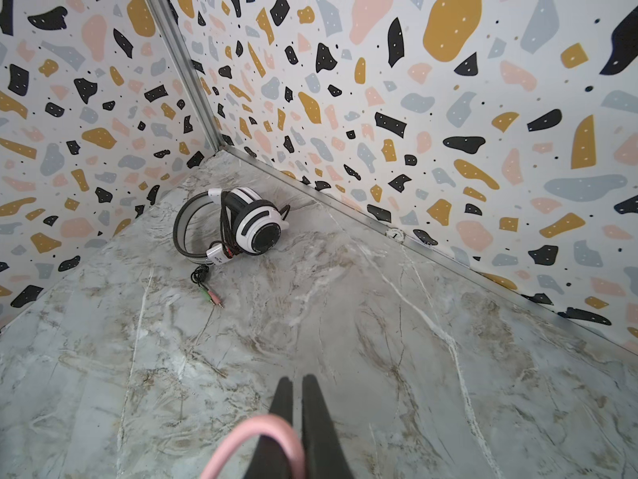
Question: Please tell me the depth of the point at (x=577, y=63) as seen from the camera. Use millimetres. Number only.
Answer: 272

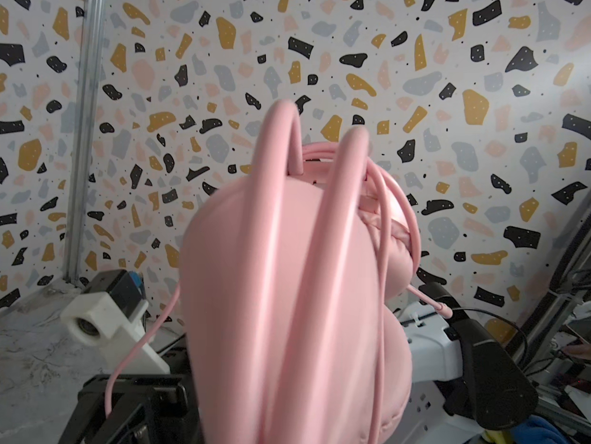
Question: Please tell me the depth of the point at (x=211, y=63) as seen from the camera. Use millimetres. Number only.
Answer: 665

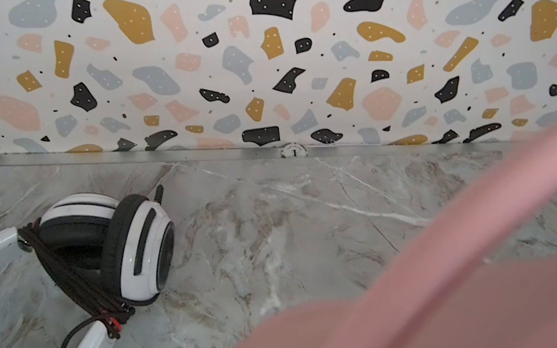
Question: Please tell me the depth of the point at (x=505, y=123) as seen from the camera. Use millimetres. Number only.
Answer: 647

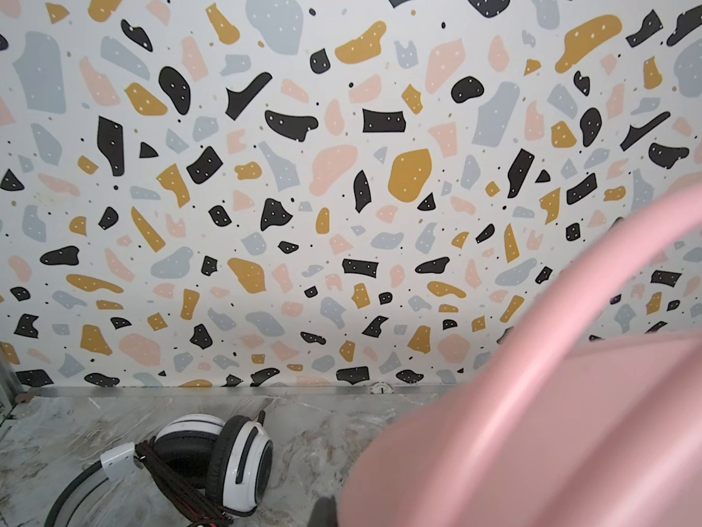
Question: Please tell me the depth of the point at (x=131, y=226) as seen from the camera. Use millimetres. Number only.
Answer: 494

